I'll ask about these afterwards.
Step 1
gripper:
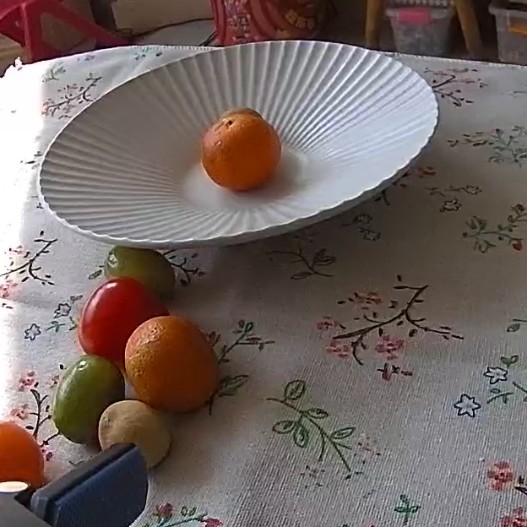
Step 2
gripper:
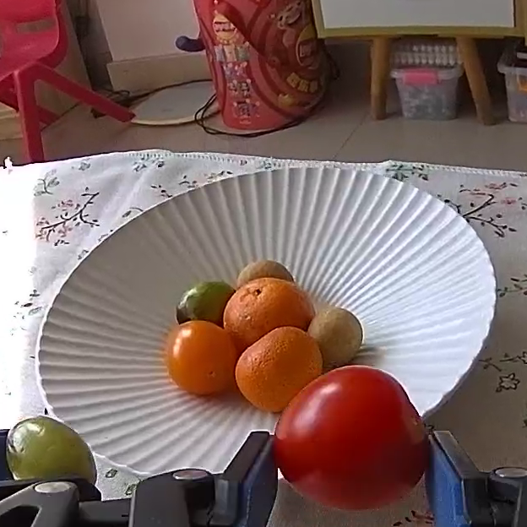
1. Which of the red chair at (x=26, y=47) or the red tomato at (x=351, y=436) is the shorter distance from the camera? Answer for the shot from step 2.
The red tomato
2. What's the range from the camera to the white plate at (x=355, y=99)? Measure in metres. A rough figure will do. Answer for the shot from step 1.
About 0.35 meters
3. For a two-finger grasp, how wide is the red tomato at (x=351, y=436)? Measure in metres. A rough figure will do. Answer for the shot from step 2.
About 0.03 meters
